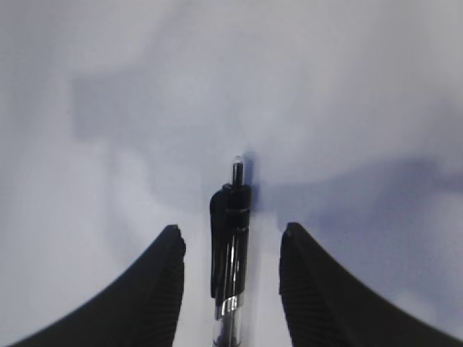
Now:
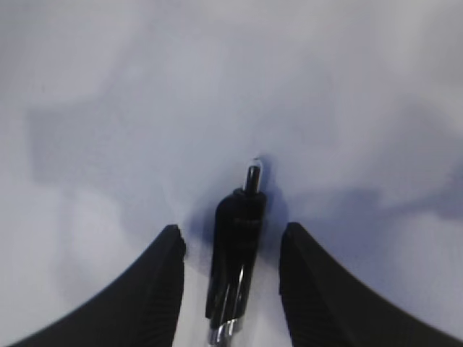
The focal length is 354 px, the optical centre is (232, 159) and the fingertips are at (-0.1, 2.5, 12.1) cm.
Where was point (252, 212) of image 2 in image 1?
[240, 202]
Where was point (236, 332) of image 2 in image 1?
[238, 307]
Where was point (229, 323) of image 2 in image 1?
[231, 299]
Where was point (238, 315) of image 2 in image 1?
[237, 292]
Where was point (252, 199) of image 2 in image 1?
[238, 191]
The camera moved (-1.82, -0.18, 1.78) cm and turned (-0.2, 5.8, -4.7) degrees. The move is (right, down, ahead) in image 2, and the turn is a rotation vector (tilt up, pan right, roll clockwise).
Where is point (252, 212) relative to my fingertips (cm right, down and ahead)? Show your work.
Match in image 1: (240, 202)
Lens distortion: small
Without the rotation = (240, 202) rotated by (0.2, -5.8, 4.7) degrees = (201, 200)
Disparity in x = 201 - 252 = -51 px
Pixels from centre = 201 - 232 = -31 px
Depth = (focal length · move right - pixels from centre · move ahead) / disparity = (354 · (-1.82) - (-31) · 1.78) / (-51) = (-644.28 - (-55.18)) / (-51) = -589.1 / (-51) = 11.6 cm
Right of the camera = (x - centre x) · depth / focal length = (252 - 232) · 11.6 / 354 = 0.7 cm
Down from the camera = (y - centre y) · depth / focal length = (212 - 159) · 11.6 / 354 = 1.7 cm
Offset = (right, down, depth) - fingertips = (0.7, 1.7, 11.6) - (-0.1, 2.5, 12.1) = (0.8, -0.8, -0.5) cm
If I closed now, would that point be between the fingertips? maybe
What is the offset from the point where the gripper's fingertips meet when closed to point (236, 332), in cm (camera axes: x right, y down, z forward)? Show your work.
Match in image 1: (238, 307)
Lens distortion: small
Without the rotation = (238, 307) rotated by (0.2, -5.8, 4.7) degrees = (190, 305)
Disparity in x = 190 - 236 = -46 px
Pixels from centre = 190 - 232 = -42 px
Depth = (focal length · move right - pixels from centre · move ahead) / disparity = (354 · (-1.82) - (-42) · 1.78) / (-46) = (-644.28 - (-74.76)) / (-46) = -569.52 / (-46) = 12.4 cm
Right of the camera = (x - centre x) · depth / focal length = (236 - 232) · 12.4 / 354 = 0.1 cm
Down from the camera = (y - centre y) · depth / focal length = (332 - 159) · 12.4 / 354 = 6.1 cm
Offset = (right, down, depth) - fingertips = (0.1, 6.1, 12.4) - (-0.1, 2.5, 12.1) = (0.2, 3.6, 0.3) cm
If I closed now, would that point be between the fingertips? no
